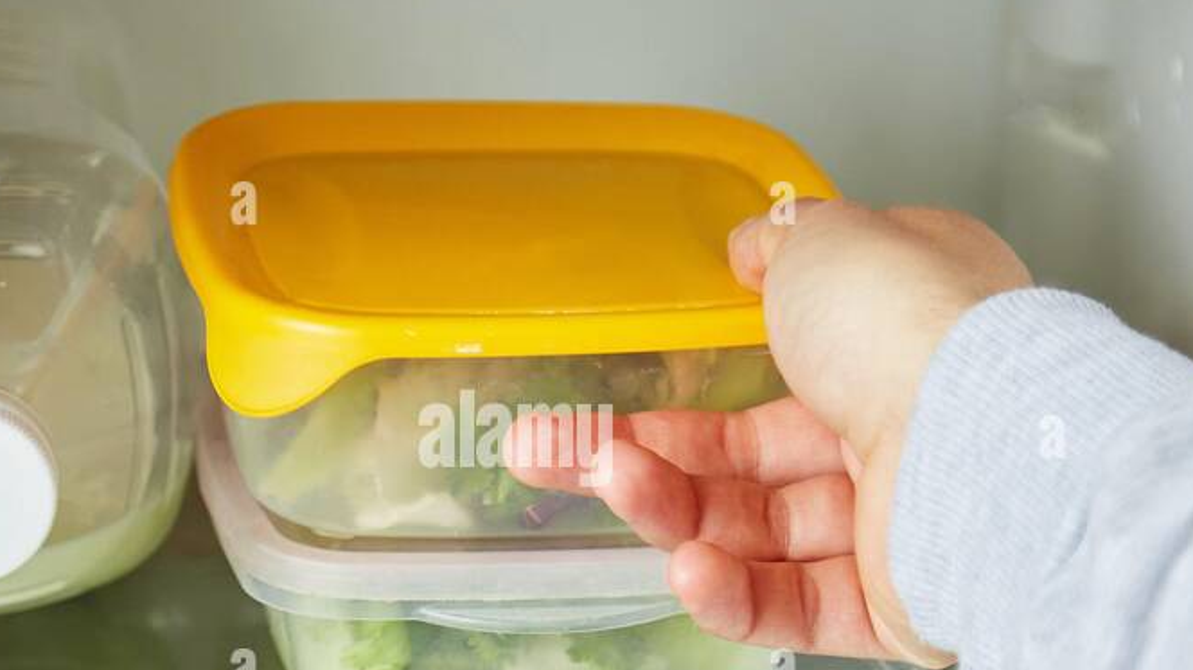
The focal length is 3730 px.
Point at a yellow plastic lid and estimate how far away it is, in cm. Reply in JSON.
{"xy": [466, 232], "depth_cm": 78.7}
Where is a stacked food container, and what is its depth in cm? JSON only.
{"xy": [437, 379], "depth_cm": 75.2}
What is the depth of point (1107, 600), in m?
0.618
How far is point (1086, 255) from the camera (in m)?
0.898
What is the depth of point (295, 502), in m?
0.768
